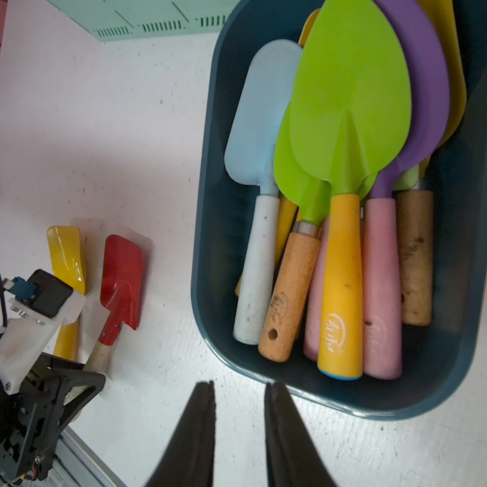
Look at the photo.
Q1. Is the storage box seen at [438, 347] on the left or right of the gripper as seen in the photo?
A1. right

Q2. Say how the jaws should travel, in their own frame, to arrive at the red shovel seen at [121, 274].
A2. left by 0.144 m; down by 0.082 m; forward by 0.201 m

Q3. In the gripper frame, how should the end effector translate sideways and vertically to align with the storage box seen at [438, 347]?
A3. right by 0.109 m; down by 0.031 m

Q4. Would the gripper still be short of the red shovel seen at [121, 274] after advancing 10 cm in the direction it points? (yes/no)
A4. yes

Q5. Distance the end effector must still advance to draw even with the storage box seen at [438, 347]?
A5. 0.053 m

